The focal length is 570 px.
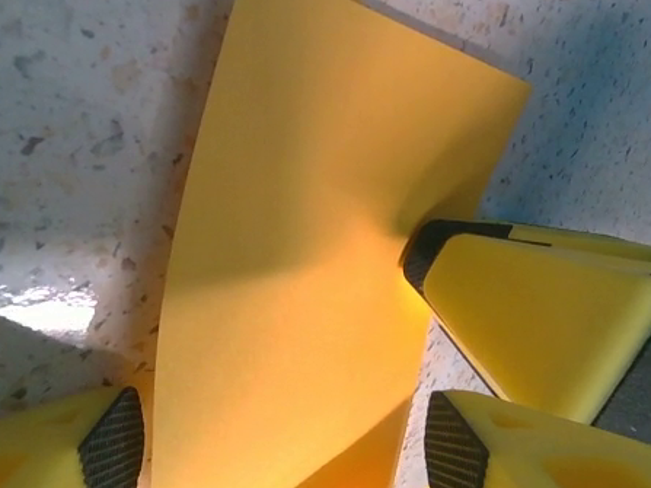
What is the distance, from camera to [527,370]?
10.5 cm

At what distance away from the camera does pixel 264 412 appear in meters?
0.120

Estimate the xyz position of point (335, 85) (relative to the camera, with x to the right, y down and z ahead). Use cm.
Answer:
(0.2, -2.7, 9.4)

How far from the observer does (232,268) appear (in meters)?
0.095

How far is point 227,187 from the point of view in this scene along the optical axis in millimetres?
87

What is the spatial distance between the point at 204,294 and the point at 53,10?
5.0 cm

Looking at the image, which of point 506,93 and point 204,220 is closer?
point 204,220

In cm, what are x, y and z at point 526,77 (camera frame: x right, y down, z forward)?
(5.0, -4.2, 14.4)

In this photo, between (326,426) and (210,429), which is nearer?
(210,429)

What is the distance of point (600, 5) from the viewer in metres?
0.157

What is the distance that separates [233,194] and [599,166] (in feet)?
0.561

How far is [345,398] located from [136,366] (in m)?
0.065

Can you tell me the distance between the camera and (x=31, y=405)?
0.264 feet

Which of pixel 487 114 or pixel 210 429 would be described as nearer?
pixel 210 429

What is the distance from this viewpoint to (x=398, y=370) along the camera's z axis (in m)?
0.158

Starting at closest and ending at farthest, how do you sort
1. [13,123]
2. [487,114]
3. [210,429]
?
1. [13,123]
2. [210,429]
3. [487,114]

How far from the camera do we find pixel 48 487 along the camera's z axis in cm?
6.0

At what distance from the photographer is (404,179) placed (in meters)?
0.120

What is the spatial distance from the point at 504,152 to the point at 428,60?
53mm

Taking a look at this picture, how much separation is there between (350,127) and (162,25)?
4.1 cm

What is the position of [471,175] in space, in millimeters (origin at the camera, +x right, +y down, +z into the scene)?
(35, -17, 141)

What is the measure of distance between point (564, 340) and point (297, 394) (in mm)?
55

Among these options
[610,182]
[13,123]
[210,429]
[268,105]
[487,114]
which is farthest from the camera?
[610,182]
